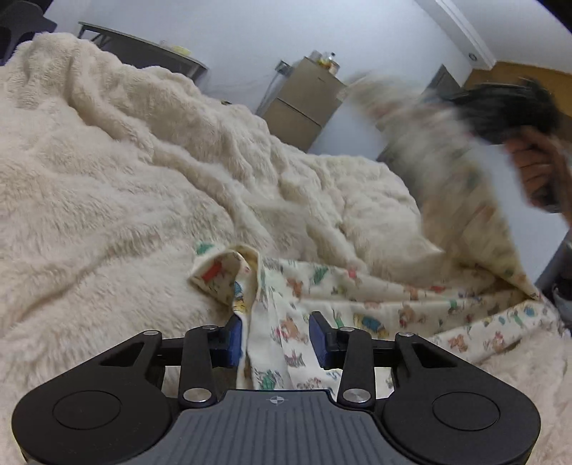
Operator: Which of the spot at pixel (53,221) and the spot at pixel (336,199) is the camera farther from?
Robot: the spot at pixel (336,199)
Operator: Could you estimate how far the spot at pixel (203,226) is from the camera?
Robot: 25.6 cm
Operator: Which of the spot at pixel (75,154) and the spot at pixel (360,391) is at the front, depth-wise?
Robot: the spot at pixel (360,391)
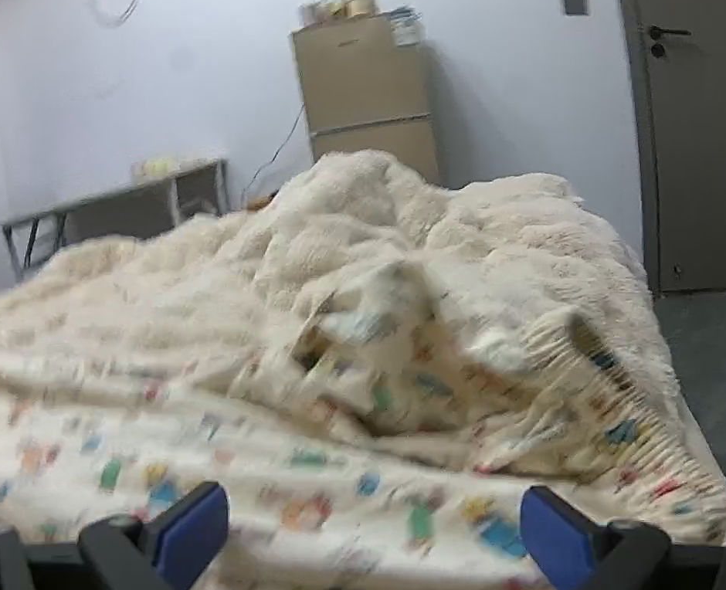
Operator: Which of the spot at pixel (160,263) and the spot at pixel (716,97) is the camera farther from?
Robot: the spot at pixel (716,97)
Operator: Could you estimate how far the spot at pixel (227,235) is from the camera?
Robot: 128.1 cm
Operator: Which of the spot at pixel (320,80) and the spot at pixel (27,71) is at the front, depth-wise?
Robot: the spot at pixel (320,80)
